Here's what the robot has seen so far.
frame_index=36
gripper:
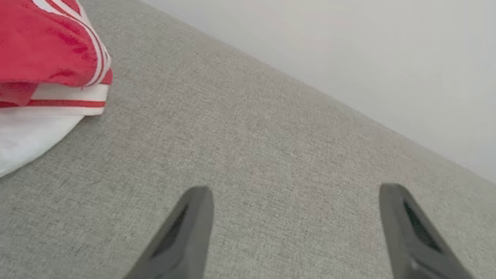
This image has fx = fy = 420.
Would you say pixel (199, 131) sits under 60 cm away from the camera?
yes

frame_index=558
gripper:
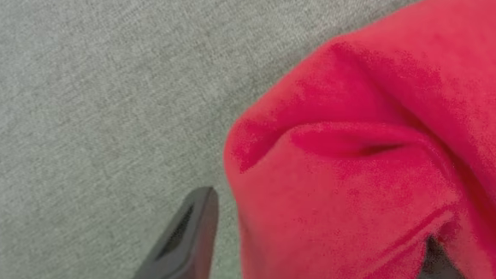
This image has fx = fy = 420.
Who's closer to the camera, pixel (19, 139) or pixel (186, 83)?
pixel (186, 83)

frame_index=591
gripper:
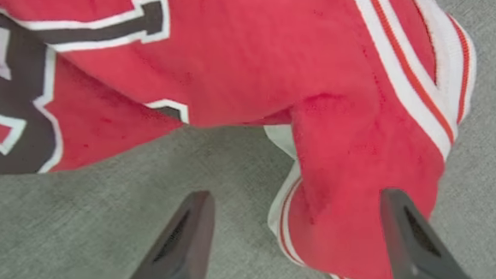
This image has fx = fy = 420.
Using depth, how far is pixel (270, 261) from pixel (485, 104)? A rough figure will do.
14 cm

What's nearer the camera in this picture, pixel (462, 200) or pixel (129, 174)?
pixel (129, 174)

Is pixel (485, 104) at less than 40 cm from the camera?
yes

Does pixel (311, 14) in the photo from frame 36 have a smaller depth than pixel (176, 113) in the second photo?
no

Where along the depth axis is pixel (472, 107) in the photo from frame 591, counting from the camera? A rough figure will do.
21 cm

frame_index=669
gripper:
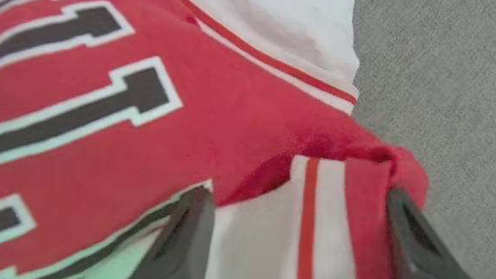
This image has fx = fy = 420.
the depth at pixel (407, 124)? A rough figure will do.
19 cm

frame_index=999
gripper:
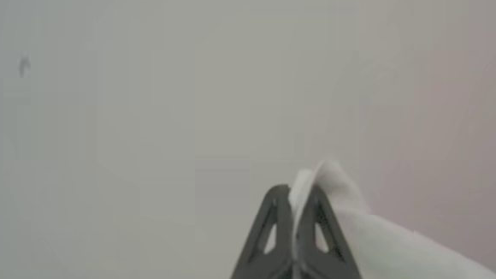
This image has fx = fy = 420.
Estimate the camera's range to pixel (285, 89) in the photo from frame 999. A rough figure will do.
31 cm

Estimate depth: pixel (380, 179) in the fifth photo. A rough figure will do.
31 cm

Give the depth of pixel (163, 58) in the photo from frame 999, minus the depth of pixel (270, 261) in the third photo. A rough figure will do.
13 cm

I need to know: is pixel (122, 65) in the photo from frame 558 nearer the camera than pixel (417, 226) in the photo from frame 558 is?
no

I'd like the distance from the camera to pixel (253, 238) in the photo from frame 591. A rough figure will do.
18 cm

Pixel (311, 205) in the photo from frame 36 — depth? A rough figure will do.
26 cm

